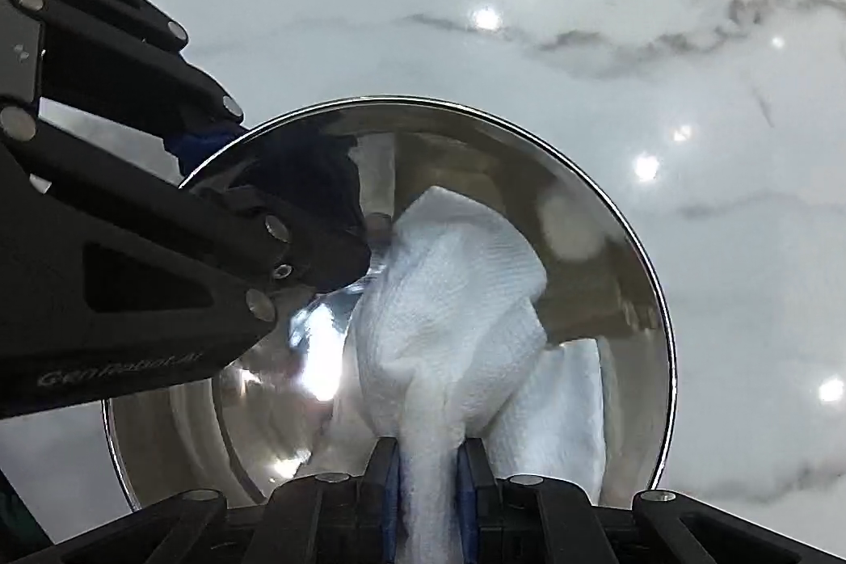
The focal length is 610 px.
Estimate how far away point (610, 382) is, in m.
0.144
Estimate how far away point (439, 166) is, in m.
0.147
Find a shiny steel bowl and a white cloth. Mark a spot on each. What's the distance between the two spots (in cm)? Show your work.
Shiny steel bowl: at (416, 146), depth ≈ 14.3 cm
White cloth: at (546, 431), depth ≈ 14.2 cm
Offset in the image plane ≈ 7.5 cm
Depth offset = 14.3 - 14.2 = 0.1 cm
Total distance = √(offset in the image plane² + depth offset²) = √(7.5² + 0.1²) = 7.5 cm
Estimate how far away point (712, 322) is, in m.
0.217
